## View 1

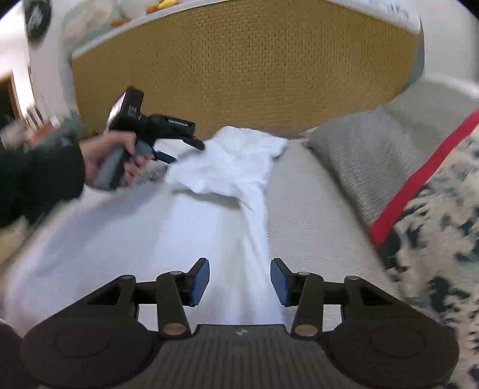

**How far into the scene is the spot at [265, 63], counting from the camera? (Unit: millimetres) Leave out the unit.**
509

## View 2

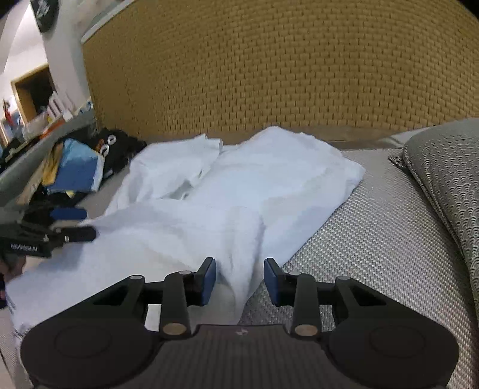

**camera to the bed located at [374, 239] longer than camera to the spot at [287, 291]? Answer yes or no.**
Yes

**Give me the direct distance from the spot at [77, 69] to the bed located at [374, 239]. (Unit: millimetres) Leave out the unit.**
910

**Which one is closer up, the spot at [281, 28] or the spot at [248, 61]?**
spot at [281, 28]

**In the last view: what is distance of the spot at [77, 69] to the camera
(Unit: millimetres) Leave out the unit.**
486

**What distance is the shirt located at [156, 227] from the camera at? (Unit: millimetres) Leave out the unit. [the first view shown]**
331

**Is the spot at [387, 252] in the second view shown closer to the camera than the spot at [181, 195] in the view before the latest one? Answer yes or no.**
Yes

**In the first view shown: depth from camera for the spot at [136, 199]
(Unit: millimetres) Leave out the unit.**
397

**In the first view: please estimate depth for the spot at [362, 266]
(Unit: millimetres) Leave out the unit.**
240

